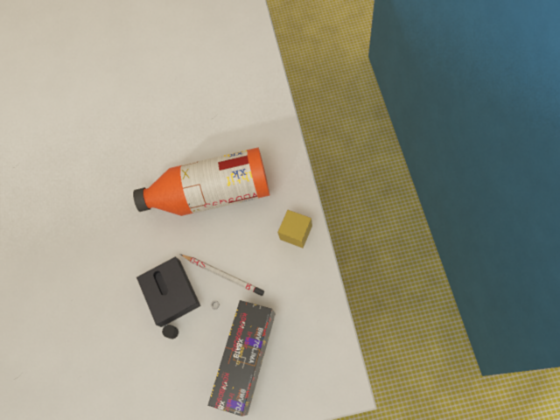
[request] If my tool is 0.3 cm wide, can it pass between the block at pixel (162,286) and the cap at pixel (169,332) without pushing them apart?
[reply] Yes
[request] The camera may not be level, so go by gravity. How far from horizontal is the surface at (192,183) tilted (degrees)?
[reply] 16
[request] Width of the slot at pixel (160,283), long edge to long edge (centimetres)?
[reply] 1.0
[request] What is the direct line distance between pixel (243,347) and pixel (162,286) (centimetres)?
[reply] 13.6
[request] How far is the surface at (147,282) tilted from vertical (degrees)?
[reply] 90
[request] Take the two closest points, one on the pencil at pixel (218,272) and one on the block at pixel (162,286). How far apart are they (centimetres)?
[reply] 0.6
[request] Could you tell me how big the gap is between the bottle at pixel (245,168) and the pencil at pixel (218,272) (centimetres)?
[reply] 4.9
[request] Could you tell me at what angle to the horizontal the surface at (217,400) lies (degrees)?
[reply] 0
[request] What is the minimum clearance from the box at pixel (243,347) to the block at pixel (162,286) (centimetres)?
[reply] 5.3
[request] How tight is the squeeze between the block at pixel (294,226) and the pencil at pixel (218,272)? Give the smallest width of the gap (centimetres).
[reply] 6.7
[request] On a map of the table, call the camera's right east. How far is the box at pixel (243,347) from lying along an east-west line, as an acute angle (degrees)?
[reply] 74
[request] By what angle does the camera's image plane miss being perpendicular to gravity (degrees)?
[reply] 22
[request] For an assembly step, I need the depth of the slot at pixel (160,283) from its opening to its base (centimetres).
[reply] 0.9
